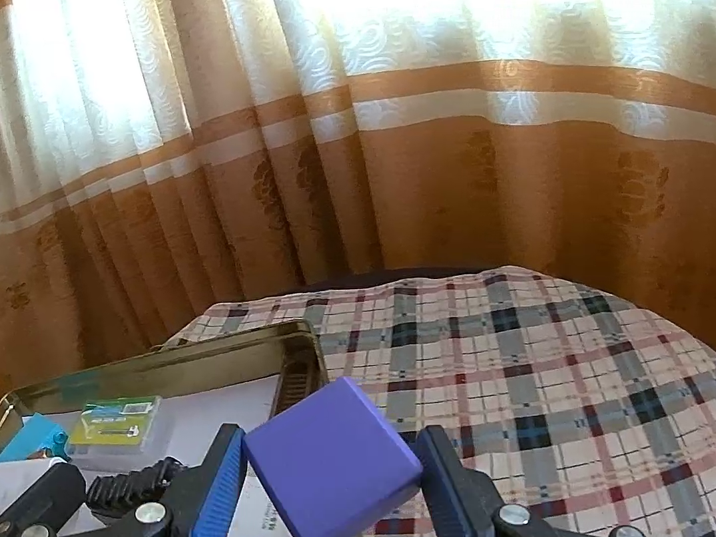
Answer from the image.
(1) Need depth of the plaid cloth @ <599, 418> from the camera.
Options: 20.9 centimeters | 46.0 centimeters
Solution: 20.9 centimeters
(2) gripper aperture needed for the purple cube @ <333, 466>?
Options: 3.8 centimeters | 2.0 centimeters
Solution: 3.8 centimeters
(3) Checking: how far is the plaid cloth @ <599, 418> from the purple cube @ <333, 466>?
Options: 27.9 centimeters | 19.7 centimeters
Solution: 19.7 centimeters
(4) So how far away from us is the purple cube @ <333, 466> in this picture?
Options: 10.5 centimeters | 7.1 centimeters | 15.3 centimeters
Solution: 10.5 centimeters
